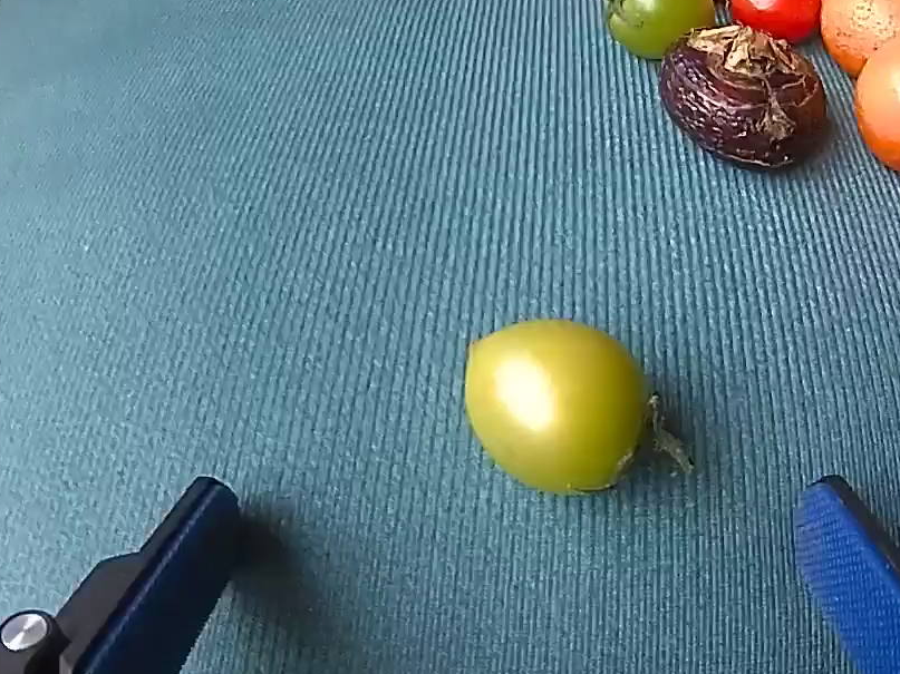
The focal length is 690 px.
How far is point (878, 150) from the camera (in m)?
0.148
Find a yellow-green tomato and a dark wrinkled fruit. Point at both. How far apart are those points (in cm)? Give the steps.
Yellow-green tomato: at (552, 391), depth: about 10.0 cm
Dark wrinkled fruit: at (738, 89), depth: about 14.2 cm
Difference across the image: about 7.5 cm
Depth difference = 14.2 - 10.0 = 4.2 cm
Distance = sqrt(difference across the image^2 + depth difference^2) = sqrt(7.5^2 + 4.2^2) = 8.6 cm
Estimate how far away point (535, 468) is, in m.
0.102
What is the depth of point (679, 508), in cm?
11.1
